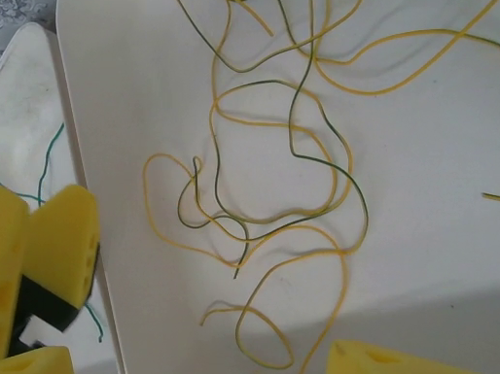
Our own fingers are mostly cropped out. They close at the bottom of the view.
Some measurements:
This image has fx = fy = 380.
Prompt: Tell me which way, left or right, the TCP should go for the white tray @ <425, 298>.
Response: That's right.

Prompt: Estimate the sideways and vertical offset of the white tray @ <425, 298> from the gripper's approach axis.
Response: Go 11.6 cm right and 4.7 cm down.

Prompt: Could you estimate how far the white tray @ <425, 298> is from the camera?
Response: Around 19.1 cm.

